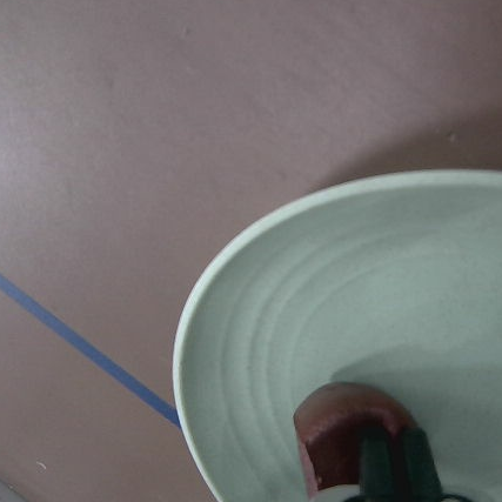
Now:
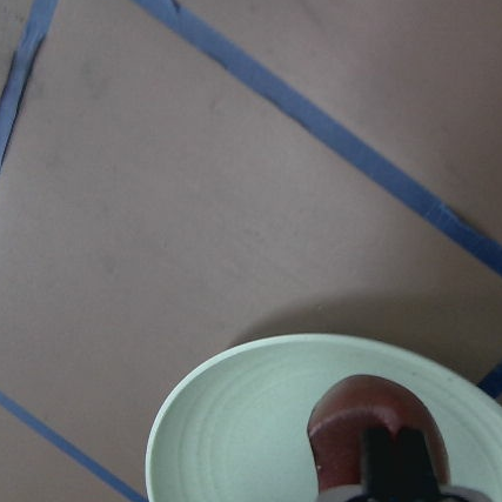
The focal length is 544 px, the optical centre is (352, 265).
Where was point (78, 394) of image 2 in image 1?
[88, 278]
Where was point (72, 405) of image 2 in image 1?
[83, 292]
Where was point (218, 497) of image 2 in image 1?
[278, 427]
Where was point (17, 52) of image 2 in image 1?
out of view
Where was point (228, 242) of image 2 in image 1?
[293, 17]
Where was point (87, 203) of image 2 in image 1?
out of view
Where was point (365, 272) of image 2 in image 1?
out of view
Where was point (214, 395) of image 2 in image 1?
[271, 285]
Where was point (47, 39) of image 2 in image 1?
out of view
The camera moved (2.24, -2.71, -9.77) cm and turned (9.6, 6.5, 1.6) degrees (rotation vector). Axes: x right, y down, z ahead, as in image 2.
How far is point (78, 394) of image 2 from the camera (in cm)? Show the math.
Same point in image 1: (88, 278)
Lens distortion: small
Corrected for the turn = (88, 278) rotated by (-9.6, -6.5, -1.6) degrees = (2, 384)
Parallax in x = 2 − 78 = -76 px
Pixels from centre = 2 − 352 = -350 px
Depth = (focal length × move right − pixels from centre × move ahead) ÷ parallax = (544 × 2.24 − (-350) × (-9.77)) ÷ (-76) = (1218.56 − 3419.5) ÷ (-76) = -2200.94 ÷ (-76) = 29.0 cm
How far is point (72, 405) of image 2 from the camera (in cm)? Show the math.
Same point in image 1: (83, 292)
Lens distortion: small
Corrected for the turn = (83, 292) rotated by (-9.6, -6.5, -1.6) degrees = (-5, 399)
Parallax in x = -5 − 72 = -77 px
Pixels from centre = -5 − 352 = -357 px
Depth = (focal length × move right − pixels from centre × move ahead) ÷ parallax = (544 × 2.24 − (-357) × (-9.77)) ÷ (-77) = (1218.56 − 3487.89) ÷ (-77) = -2269.33 ÷ (-77) = 29.5 cm
